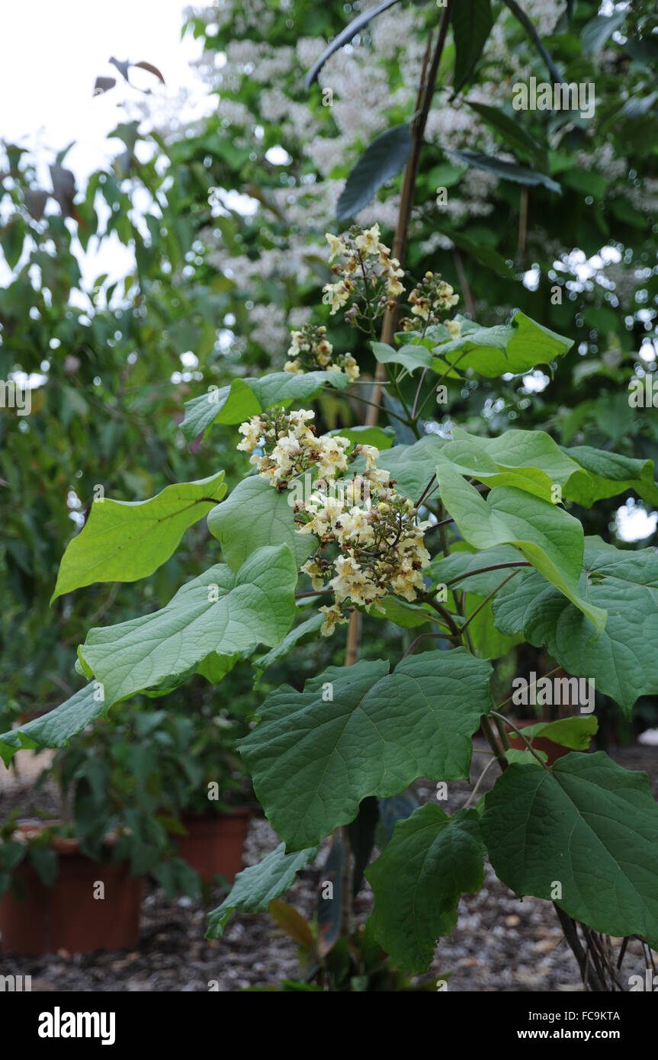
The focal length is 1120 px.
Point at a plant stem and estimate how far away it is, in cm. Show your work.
Position in the image: (489, 568)
Endpoints: (446, 582), (531, 563)
Size in the image = sqrt((531 - 446)**2 + (582 - 563)**2) = 87 px
Physical size ~ 7.7 cm
Distance = focal length * physical size / size in the image = 1120 * 7.7 / 87 = 99.1 cm
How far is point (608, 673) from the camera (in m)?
0.914
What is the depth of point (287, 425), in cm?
100.5
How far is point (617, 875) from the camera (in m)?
0.928
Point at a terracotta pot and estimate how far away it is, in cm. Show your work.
Position in the image: (215, 842)
Endpoints: (193, 867), (245, 807)
Size in the image = sqrt((245 - 193)**2 + (867 - 807)**2) = 79 px
Physical size ~ 19.3 cm
Distance = focal length * physical size / size in the image = 1120 * 19.3 / 79 = 273.6 cm
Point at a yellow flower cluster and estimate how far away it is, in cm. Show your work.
Position in the image: (341, 513)
Endpoints: (269, 413), (405, 598)
Size in the image = sqrt((405 - 269)**2 + (598 - 413)**2) = 230 px
Physical size ~ 19.4 cm
Distance = focal length * physical size / size in the image = 1120 * 19.4 / 230 = 94.5 cm
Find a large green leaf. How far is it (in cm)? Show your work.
Position in the image: (362, 737)
Endpoints: (257, 790), (489, 673)
Size in the image = sqrt((489 - 257)**2 + (790 - 673)**2) = 260 px
Physical size ~ 21.3 cm
Distance = focal length * physical size / size in the image = 1120 * 21.3 / 260 = 91.8 cm
